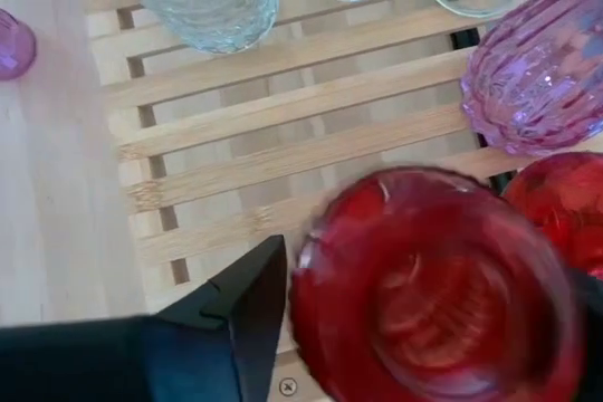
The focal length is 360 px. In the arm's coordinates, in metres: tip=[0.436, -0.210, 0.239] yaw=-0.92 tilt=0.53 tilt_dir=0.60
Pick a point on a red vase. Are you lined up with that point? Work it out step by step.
Red vase: at (436, 314)
Going straight down, the gripper lands at: (388, 259)
Gap right in the picture ≈ 0.004 m
Gap up in the picture ≈ -0.011 m
Picture right, in the arm's axes = (cos(yaw), sin(yaw)) = (cos(-0.92), sin(-0.92)) = (0.606, -0.796)
Picture up, in the arm's axes = (-sin(yaw), cos(yaw)) = (0.796, 0.606)
Move = gap right × picture right + gap up × picture up = 0.004 × (0.606, -0.796) + (-0.011) × (0.796, 0.606) = (-0.006, -0.010) m
Goal = tip + move = (0.436, -0.210) + (-0.006, -0.010) = (0.430, -0.220) m
Length of the move = √((-0.006)² + (-0.010)²) = 0.012 m
Lined up (within 0.02 m)? 0.012 < 0.02, so yes
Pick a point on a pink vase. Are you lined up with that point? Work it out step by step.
Pink vase: at (574, 56)
Going straight down, the gripper lands at: (388, 259)
Gap right in the picture ≈ 0.078 m
Gap up in the picture ≈ 0.080 m
Picture right, in the arm's axes = (cos(yaw), sin(yaw)) = (cos(-0.92), sin(-0.92)) = (0.606, -0.796)
Picture up, in the arm's axes = (-sin(yaw), cos(yaw)) = (0.796, 0.606)
Move = gap right × picture right + gap up × picture up = 0.078 × (0.606, -0.796) + 0.080 × (0.796, 0.606) = (0.111, -0.014) m
Goal = tip + move = (0.436, -0.210) + (0.111, -0.014) = (0.547, -0.224) m
Length of the move = √(0.111² + (-0.014)²) = 0.112 m
Lined up (within 0.02 m)? 0.112 ≥ 0.02, so no
